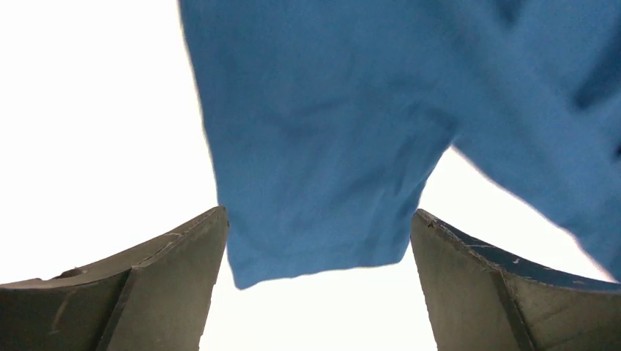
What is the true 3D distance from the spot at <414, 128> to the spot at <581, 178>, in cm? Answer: approximately 19.4cm
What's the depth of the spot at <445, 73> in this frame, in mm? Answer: approximately 252mm
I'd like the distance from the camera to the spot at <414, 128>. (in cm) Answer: approximately 26.1cm
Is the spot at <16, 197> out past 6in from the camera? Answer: yep
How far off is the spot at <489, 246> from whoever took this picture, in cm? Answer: approximately 9.8cm
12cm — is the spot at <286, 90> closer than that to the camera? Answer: nope
